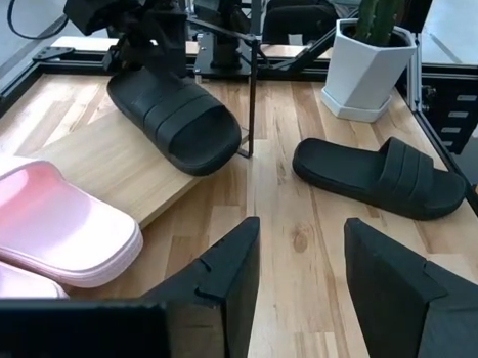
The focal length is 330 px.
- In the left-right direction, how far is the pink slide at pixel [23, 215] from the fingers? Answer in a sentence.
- I need to move sideways to line up with the pink slide at pixel [23, 215], and the move is 25.4cm to the left.
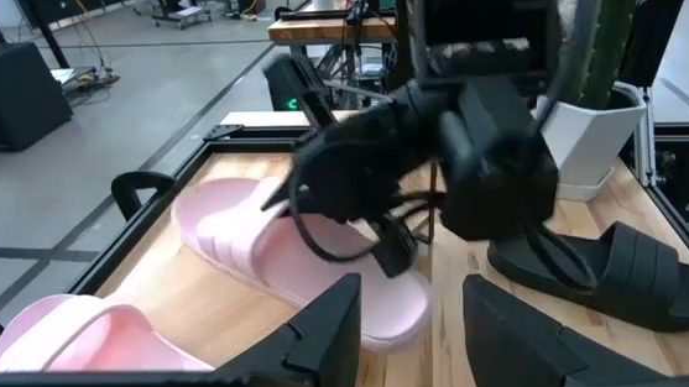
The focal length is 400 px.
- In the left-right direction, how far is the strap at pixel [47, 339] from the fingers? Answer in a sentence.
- I need to move sideways to line up with the strap at pixel [47, 339], and the move is 27.4cm to the left.
